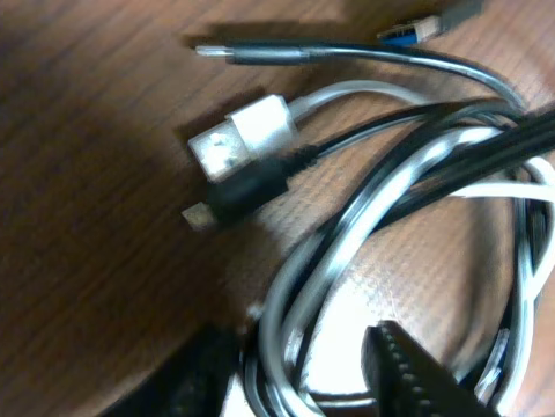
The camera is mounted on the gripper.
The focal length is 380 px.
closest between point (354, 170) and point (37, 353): point (37, 353)
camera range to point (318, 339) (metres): 0.118
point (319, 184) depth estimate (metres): 0.112
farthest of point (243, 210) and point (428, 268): point (428, 268)
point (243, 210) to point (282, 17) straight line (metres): 0.053
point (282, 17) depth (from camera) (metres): 0.101
